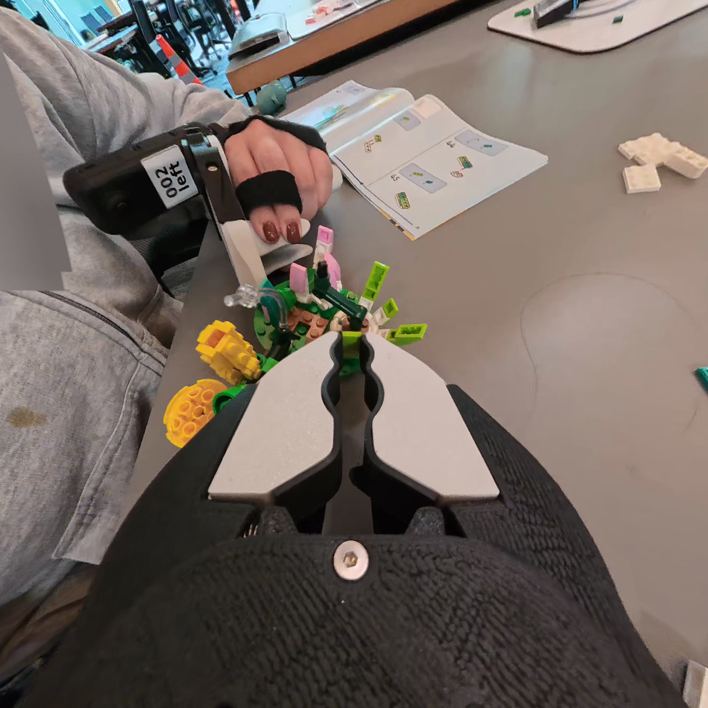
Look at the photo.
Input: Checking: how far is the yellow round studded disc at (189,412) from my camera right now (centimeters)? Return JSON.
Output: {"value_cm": 13.9}
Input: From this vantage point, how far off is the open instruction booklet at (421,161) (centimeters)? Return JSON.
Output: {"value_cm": 28.6}
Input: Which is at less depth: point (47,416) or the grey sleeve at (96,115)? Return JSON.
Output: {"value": "point (47,416)"}
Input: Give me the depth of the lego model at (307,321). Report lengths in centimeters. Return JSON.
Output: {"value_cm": 15.8}
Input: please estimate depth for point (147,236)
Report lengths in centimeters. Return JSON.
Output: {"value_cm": 31.5}
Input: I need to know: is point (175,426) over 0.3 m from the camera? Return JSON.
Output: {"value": false}
